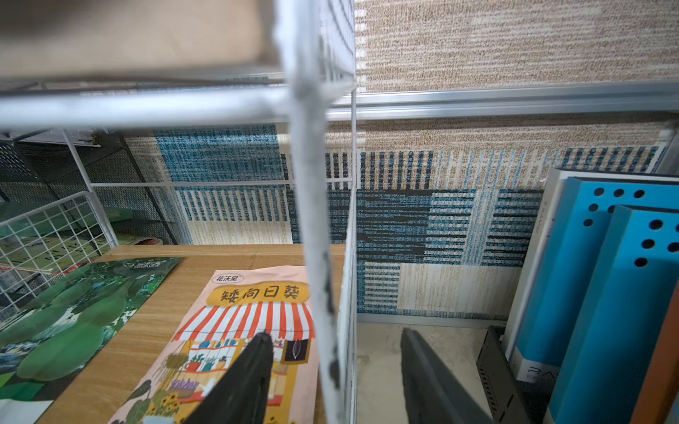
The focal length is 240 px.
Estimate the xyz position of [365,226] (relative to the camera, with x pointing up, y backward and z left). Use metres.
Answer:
(-0.029, -0.444, -0.055)

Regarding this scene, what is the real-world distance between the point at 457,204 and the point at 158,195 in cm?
55.2

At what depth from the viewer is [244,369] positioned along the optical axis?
0.073 m

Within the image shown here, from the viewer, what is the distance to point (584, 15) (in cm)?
28.0

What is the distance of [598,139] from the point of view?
0.340 m

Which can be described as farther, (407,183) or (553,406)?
(407,183)

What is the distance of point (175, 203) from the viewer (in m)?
0.466

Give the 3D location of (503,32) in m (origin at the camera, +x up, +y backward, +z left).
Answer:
(0.205, -0.295, -0.209)

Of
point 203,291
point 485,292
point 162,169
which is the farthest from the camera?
point 485,292

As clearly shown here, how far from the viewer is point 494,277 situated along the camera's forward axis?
45.4cm

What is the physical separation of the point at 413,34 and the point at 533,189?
11.50 inches

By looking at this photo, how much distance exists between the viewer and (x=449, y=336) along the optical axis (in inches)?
17.59

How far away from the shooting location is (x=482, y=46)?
30.4 cm

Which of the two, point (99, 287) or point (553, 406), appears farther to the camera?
point (553, 406)

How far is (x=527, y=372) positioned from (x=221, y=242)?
53.6 cm

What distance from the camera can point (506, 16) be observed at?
0.945 feet

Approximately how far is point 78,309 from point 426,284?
49.1 cm

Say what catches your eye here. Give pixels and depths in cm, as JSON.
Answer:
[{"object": "pink seed bag", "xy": [238, 316], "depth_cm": 18.8}]
